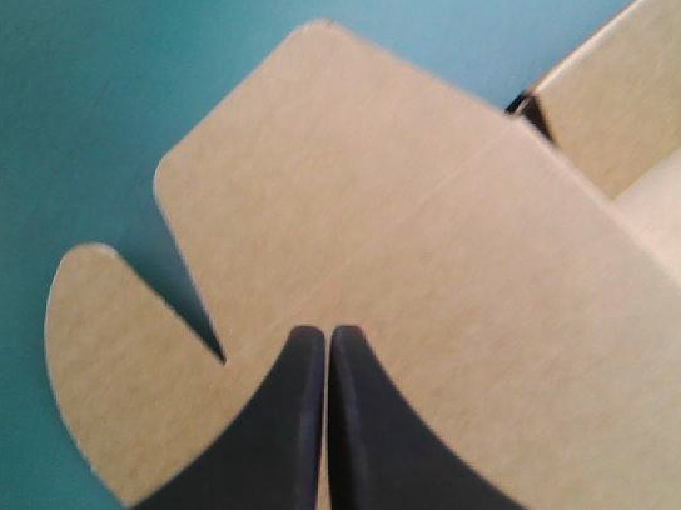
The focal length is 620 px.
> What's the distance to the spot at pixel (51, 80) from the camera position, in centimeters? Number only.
35.3
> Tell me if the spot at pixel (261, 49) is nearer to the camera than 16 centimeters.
No
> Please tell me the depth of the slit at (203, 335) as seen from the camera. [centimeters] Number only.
34.4
